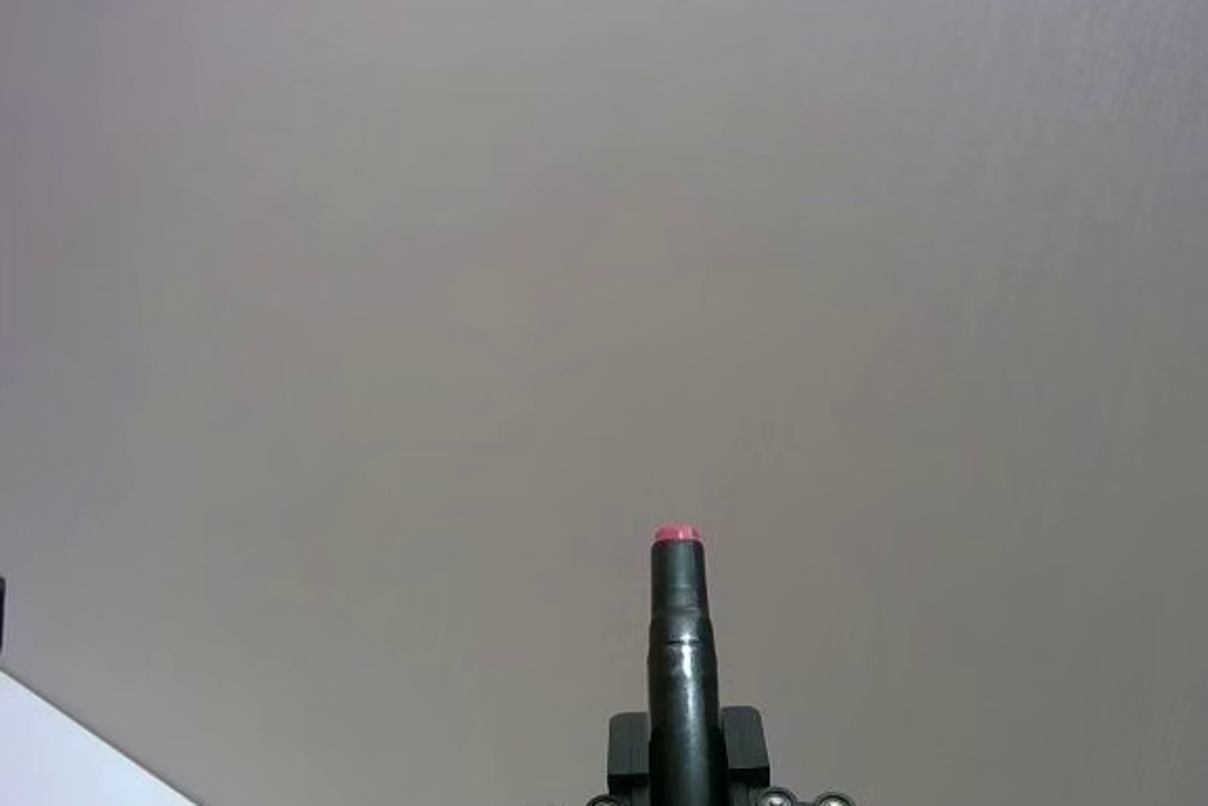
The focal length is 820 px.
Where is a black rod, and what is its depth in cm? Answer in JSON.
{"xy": [689, 804], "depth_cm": 14.2}
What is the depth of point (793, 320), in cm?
30.1
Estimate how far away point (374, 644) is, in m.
0.39
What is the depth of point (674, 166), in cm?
32.4
